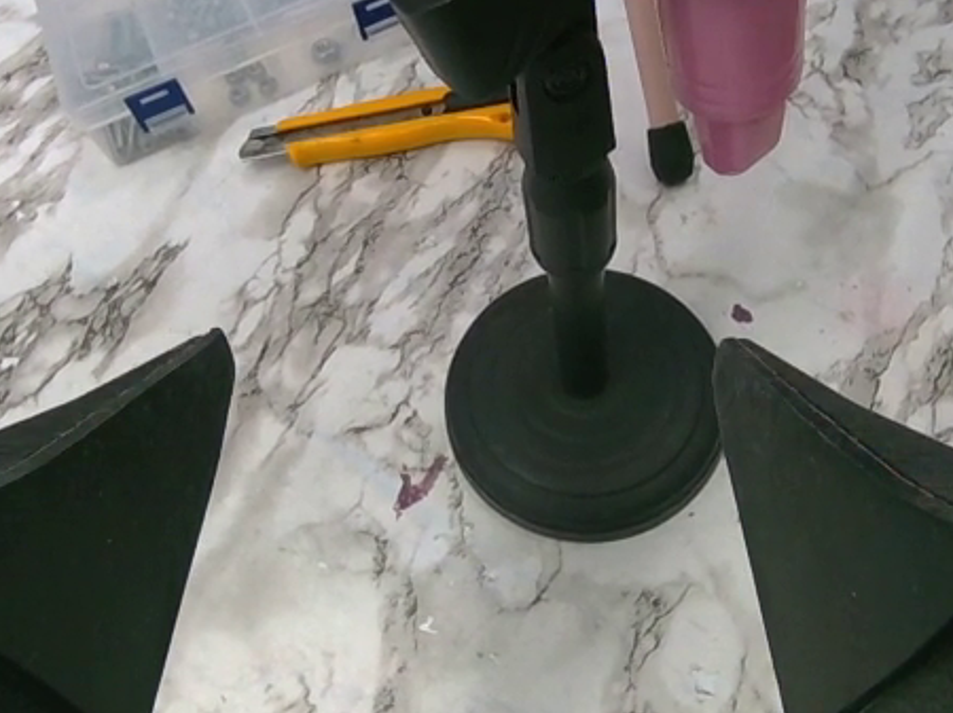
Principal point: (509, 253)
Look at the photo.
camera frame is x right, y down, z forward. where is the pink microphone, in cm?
(4.9, -4.6, 17.9)
